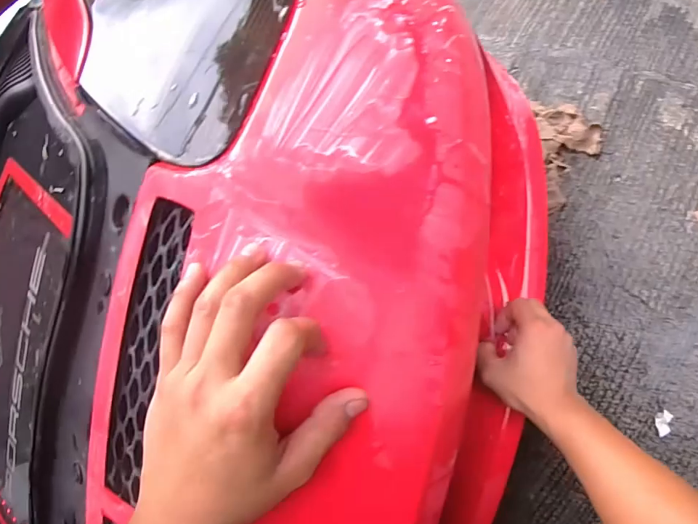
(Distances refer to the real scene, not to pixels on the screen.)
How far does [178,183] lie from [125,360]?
12.3 centimetres

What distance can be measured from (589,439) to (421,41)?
370mm

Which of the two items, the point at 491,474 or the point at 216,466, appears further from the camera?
the point at 491,474

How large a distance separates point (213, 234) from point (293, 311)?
0.232 ft

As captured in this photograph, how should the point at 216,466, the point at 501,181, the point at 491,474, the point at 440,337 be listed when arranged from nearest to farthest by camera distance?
1. the point at 216,466
2. the point at 440,337
3. the point at 491,474
4. the point at 501,181

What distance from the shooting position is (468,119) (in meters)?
0.327

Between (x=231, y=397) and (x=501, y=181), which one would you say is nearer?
(x=231, y=397)

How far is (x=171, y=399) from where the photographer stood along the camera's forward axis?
0.226 meters

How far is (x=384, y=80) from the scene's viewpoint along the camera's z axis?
1.019 ft

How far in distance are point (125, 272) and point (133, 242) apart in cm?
2.1

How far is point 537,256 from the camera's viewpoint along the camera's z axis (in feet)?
1.614

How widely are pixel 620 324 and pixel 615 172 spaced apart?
0.266 meters

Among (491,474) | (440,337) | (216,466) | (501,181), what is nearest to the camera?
(216,466)

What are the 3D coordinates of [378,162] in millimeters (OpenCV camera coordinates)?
(19, -66, 295)

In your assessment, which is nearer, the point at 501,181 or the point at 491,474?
the point at 491,474

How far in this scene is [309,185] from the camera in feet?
0.943

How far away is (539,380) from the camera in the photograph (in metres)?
0.385

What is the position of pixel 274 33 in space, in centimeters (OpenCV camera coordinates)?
(-6.9, -18.2, 32.6)

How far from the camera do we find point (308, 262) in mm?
278

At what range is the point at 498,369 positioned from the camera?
1.364 ft

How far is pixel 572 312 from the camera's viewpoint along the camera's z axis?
651mm

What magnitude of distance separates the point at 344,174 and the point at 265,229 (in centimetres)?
6.2

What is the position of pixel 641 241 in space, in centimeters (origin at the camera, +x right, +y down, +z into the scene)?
(46.1, -3.7, 60.5)
